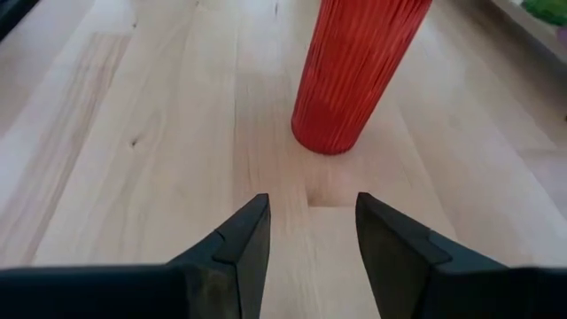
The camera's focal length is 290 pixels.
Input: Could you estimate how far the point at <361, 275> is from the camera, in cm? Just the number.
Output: 15.7
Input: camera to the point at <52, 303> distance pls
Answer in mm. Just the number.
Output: 38
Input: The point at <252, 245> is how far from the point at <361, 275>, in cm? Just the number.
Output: 10.8
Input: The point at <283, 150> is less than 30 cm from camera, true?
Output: Yes.
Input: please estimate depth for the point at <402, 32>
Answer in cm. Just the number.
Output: 14.1
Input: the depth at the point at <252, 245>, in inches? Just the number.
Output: 2.8
